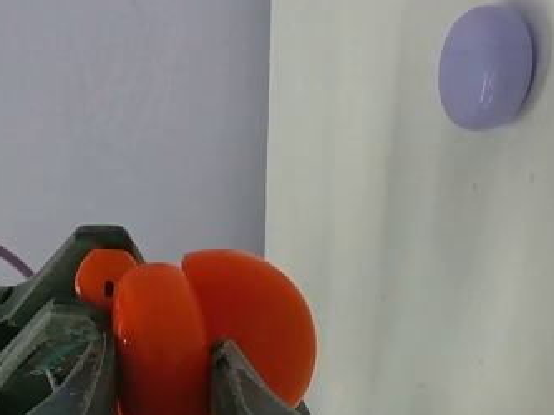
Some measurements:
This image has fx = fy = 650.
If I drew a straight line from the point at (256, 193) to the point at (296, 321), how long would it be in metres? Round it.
0.65
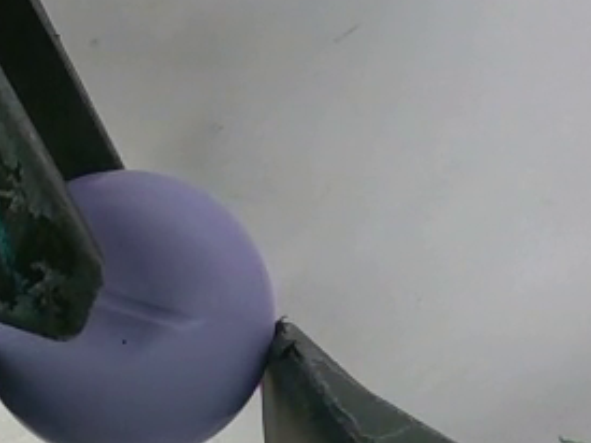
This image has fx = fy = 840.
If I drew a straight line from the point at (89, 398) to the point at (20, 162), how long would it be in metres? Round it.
0.04
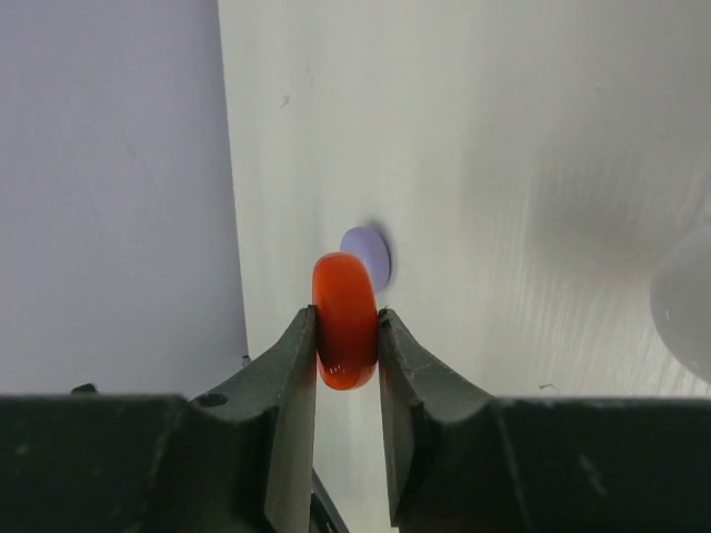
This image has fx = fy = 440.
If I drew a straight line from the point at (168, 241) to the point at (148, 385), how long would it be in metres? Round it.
0.27
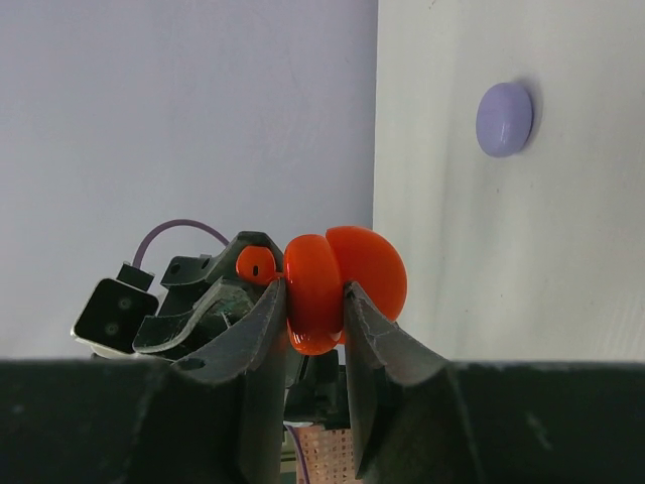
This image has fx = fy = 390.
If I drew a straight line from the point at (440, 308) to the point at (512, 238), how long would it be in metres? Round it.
0.16
